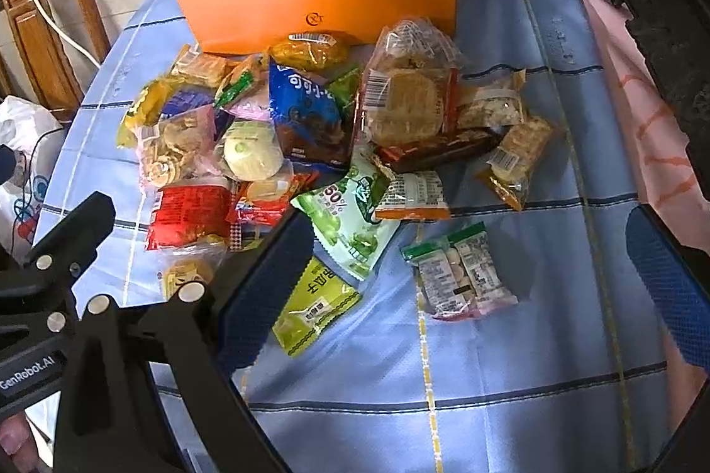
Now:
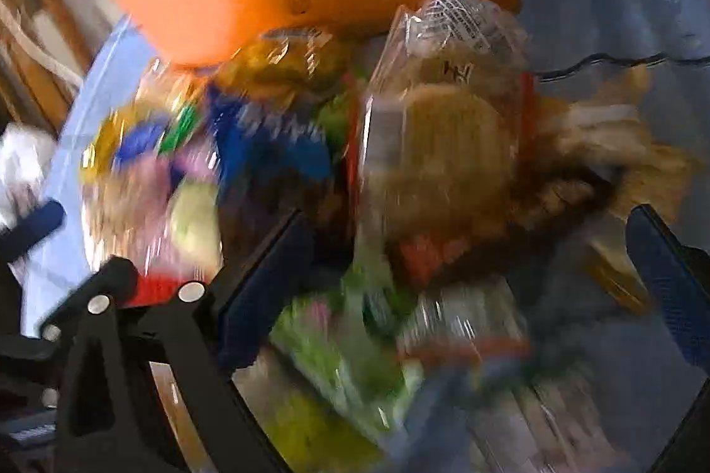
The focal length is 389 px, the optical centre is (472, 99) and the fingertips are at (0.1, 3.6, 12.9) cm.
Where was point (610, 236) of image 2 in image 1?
[498, 160]
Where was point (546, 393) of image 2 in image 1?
[461, 247]
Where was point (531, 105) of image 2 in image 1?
[455, 88]
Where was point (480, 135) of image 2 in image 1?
[426, 97]
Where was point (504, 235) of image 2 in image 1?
[437, 150]
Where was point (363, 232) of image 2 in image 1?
[358, 149]
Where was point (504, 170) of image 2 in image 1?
[438, 119]
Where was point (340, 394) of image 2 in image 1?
[338, 249]
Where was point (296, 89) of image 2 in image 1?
[311, 73]
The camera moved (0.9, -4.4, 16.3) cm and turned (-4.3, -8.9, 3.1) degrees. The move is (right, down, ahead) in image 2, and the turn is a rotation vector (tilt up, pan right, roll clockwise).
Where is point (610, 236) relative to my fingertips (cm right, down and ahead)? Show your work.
In image 1: (498, 160)
Lens distortion: too large to triangulate
Depth by eye ≈ 18.3 cm
Right of the camera ≈ 7.1 cm
Down from the camera ≈ 7.1 cm
From the fingertips = (right, down, depth) - fingertips = (7.1, 7.1, 18.3) - (0.1, 3.6, 12.9) = (7.0, 3.5, 5.4) cm
If I closed now, would that point be between the fingertips? no
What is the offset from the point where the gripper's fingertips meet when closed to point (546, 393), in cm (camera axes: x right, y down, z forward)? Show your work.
In image 1: (461, 247)
Lens distortion: too large to triangulate
Depth by eye ≈ 14.5 cm
Right of the camera ≈ 3.6 cm
Down from the camera ≈ 14.2 cm
From the fingertips = (right, down, depth) - fingertips = (3.6, 14.2, 14.5) - (0.1, 3.6, 12.9) = (3.5, 10.6, 1.6) cm
If I closed now, would that point be between the fingertips? no
